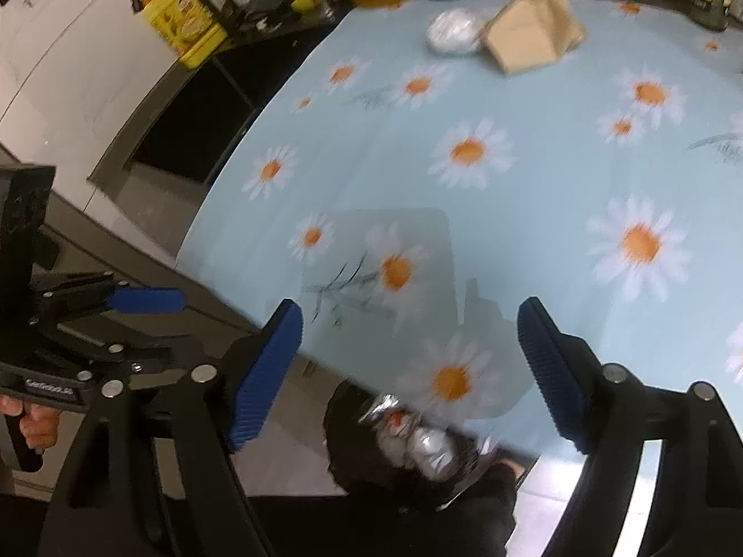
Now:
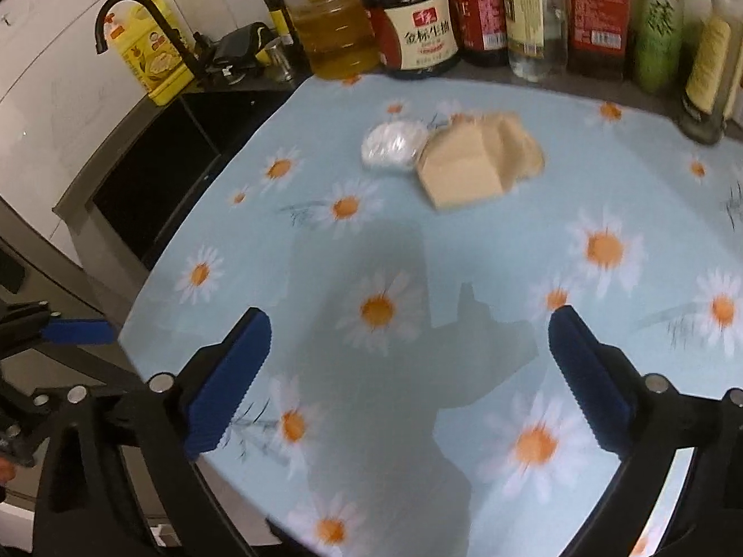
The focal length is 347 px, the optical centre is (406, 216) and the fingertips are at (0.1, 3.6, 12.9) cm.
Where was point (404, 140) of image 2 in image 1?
[467, 22]
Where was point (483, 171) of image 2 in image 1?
[539, 39]
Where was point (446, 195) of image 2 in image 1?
[512, 59]
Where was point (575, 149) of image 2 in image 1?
[608, 31]
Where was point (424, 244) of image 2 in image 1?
[499, 100]
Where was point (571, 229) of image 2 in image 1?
[620, 81]
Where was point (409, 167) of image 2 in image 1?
[473, 44]
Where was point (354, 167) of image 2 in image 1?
[418, 58]
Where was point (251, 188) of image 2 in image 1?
[316, 92]
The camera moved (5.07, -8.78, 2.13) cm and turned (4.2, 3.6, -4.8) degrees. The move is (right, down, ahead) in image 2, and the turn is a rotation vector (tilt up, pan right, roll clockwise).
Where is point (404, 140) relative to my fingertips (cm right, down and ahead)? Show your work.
Match in image 1: (467, 22)
Lens distortion: too large to triangulate
Depth by eye ≈ 26.0 cm
Right of the camera = (x - centre x) · depth / focal length = (404 - 406) · 26.0 / 347 = -0.1 cm
Down from the camera = (y - centre y) · depth / focal length = (140 - 216) · 26.0 / 347 = -5.7 cm
From the fingertips = (right, down, depth) - fingertips = (-0.1, -5.7, 26.0) - (0.1, 3.6, 12.9) = (-0.2, -9.3, 13.1) cm
Between the fingers? no
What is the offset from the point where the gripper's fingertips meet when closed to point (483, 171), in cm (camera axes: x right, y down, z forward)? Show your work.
Match in image 1: (539, 39)
Lens distortion: too large to triangulate
Depth by eye ≈ 24.4 cm
Right of the camera ≈ 5.5 cm
Down from the camera ≈ -3.3 cm
From the fingertips = (right, down, depth) - fingertips = (5.5, -3.3, 24.4) - (0.1, 3.6, 12.9) = (5.4, -6.9, 11.5) cm
Between the fingers? no
